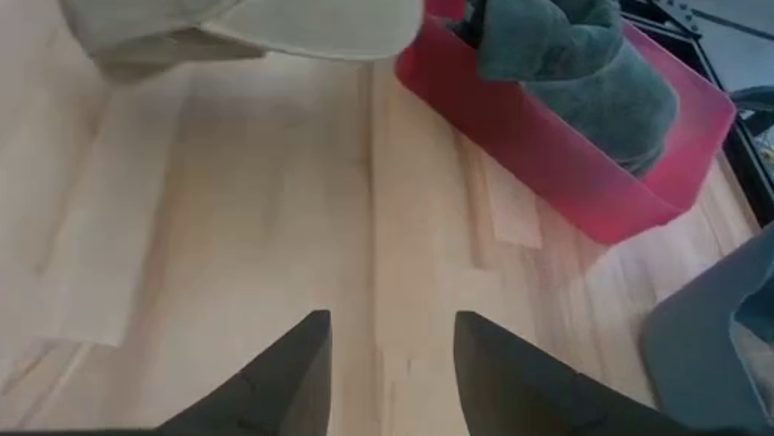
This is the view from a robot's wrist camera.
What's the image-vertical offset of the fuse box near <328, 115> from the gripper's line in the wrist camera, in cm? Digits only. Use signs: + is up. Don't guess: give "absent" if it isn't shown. absent
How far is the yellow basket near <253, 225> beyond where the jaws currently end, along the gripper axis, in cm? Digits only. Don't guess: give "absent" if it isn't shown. absent
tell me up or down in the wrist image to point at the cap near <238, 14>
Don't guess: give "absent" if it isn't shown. up
